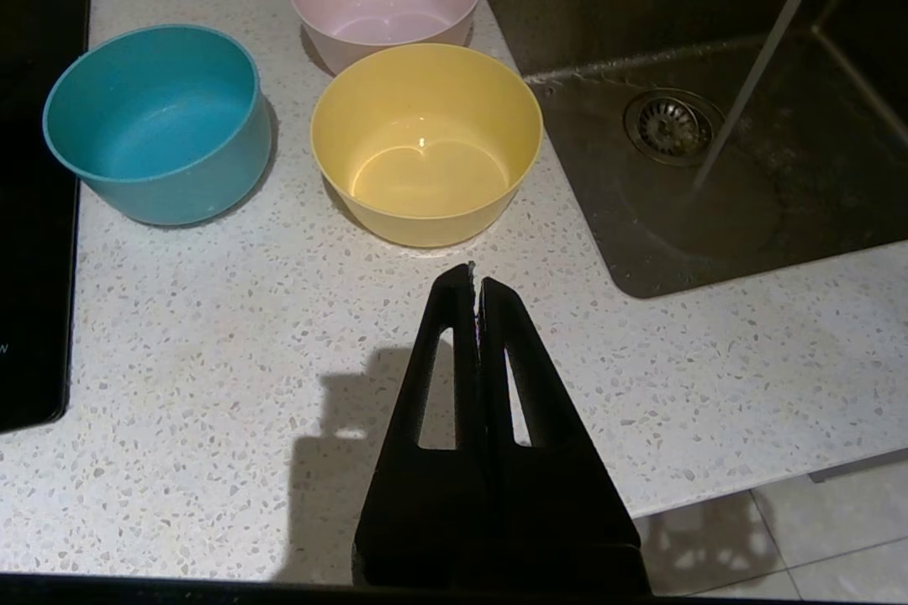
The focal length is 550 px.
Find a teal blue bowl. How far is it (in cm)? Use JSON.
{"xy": [156, 120], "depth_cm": 32.7}
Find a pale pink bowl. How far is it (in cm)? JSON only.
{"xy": [354, 28], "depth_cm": 38.0}
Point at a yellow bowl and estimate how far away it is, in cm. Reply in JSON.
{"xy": [425, 118], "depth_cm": 32.1}
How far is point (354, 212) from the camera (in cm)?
27.6
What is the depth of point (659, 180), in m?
0.579
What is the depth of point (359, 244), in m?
0.295
